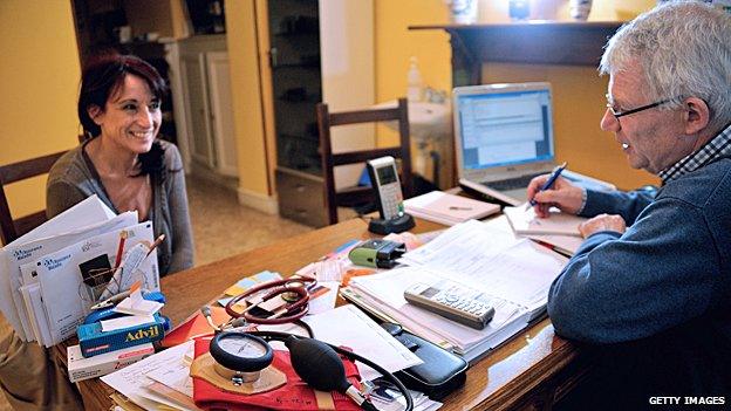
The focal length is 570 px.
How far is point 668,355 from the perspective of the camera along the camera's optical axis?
1041 millimetres

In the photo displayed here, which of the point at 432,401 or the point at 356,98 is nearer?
the point at 432,401

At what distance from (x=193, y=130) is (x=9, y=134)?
83.0 inches

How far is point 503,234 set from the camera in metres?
1.43

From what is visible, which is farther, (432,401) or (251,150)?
(251,150)

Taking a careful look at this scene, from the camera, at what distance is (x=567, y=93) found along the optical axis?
255 cm

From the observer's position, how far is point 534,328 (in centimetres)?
105

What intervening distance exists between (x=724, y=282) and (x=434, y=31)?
2.47 metres

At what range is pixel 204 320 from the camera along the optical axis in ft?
3.49

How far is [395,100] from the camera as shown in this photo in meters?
3.44

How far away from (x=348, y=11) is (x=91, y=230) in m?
2.62

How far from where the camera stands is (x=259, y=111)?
3660 mm

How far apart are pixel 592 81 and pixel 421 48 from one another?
1.10 metres

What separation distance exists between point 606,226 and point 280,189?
2.71m

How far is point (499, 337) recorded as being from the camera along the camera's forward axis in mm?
997

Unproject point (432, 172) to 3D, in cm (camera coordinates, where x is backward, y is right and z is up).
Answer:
(-322, 38, 19)

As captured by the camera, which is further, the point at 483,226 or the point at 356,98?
the point at 356,98

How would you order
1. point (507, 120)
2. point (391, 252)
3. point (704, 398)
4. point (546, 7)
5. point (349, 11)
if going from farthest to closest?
point (349, 11)
point (546, 7)
point (507, 120)
point (391, 252)
point (704, 398)

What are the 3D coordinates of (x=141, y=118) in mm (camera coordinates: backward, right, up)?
(-1655, -651, 252)

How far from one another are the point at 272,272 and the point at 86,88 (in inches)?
32.6

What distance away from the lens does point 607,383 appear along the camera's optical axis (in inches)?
45.6

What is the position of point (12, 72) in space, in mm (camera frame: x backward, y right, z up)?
(-2641, -1636, 619)

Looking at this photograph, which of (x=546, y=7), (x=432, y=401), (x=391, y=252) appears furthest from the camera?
(x=546, y=7)
